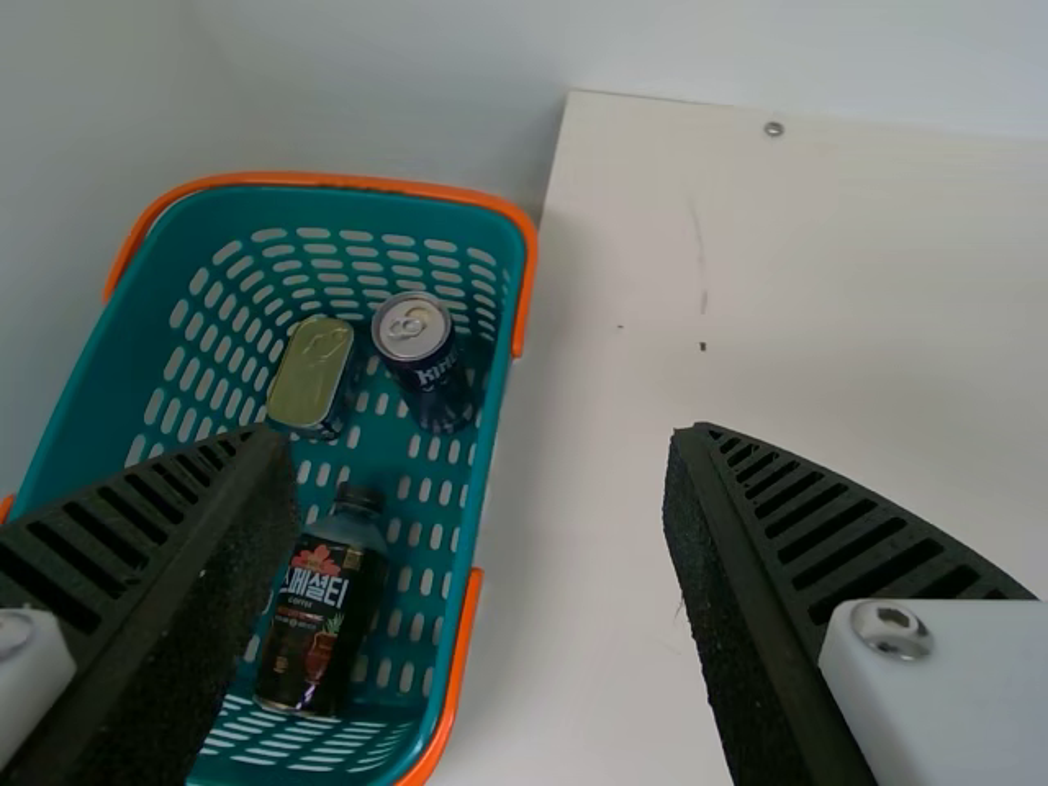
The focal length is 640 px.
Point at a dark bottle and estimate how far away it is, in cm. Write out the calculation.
Pixel: (328, 605)
Edges: (290, 712), (365, 494)
Span in pixels = √((365 − 290)² + (712 − 494)²) = 231 px
Physical span ≈ 15.7 cm
Distance = focal length × physical span ÷ span in pixels = 640 × 15.7 ÷ 231 = 43.5 cm
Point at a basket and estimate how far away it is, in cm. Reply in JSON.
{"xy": [467, 555], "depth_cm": 32.7}
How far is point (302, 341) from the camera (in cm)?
56.4
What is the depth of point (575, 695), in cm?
35.9
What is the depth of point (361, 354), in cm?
58.2
